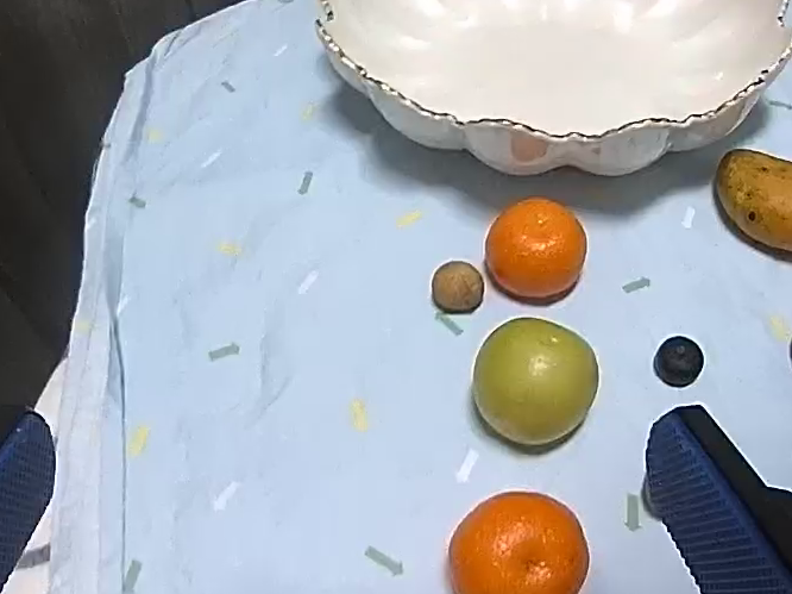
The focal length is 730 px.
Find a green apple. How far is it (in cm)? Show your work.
Position in the image: (534, 380)
Endpoints: (503, 440), (560, 325)
Size in pixels = √((560 - 503)² + (440 - 325)²) = 128 px
True size ≈ 4.7 cm
Depth = focal length × true size / size in pixels = 730 × 4.7 / 128 = 26.8 cm
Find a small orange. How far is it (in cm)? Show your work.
Position in the image: (534, 245)
Endpoints: (485, 240), (585, 260)
Size in pixels = √((585 - 485)² + (260 - 240)²) = 102 px
True size ≈ 4.5 cm
Depth = focal length × true size / size in pixels = 730 × 4.5 / 102 = 32.2 cm
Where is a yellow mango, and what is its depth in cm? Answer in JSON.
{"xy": [784, 201], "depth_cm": 29.6}
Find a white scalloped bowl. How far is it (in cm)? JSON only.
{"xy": [555, 37], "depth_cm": 45.2}
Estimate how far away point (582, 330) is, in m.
0.304
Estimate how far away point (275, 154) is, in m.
0.412
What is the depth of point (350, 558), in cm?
24.6
